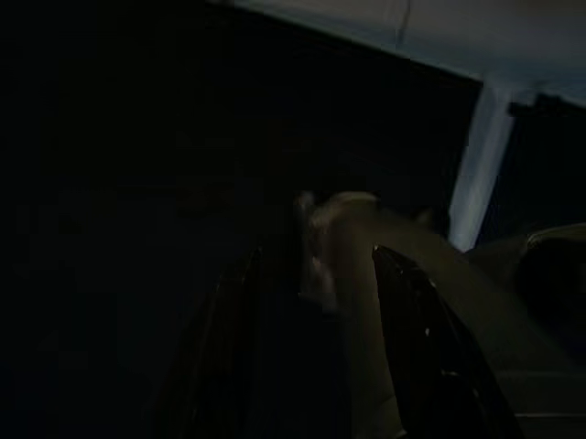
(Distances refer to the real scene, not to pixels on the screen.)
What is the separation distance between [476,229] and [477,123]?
0.187 meters

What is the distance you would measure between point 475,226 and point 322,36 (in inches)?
16.49

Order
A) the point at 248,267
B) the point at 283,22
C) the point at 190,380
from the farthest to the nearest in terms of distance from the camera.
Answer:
the point at 283,22
the point at 248,267
the point at 190,380

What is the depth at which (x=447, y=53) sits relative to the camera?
61.6cm

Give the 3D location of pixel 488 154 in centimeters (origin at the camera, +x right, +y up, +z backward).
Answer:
(34.4, 10.9, -65.1)

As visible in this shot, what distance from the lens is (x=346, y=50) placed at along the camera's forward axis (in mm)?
588

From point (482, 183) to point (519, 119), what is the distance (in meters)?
0.131

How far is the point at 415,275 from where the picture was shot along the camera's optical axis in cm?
9.1

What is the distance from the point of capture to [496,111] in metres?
0.641

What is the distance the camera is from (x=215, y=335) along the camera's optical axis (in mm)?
75

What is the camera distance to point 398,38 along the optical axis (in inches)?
23.72

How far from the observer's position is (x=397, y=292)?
92 mm

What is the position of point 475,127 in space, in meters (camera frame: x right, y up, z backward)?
(0.314, 0.153, -0.638)

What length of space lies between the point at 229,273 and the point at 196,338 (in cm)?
2.2

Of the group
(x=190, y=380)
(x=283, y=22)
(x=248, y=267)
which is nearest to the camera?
(x=190, y=380)

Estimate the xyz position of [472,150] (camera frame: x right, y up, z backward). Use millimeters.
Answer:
(311, 114, -642)

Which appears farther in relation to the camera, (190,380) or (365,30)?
(365,30)

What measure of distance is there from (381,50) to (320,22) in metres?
0.109

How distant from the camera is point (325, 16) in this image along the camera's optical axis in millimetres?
574

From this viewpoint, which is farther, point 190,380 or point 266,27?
point 266,27

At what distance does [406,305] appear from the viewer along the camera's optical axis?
0.086 meters

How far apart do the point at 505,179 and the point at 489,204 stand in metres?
0.055

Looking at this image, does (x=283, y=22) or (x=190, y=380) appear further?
(x=283, y=22)
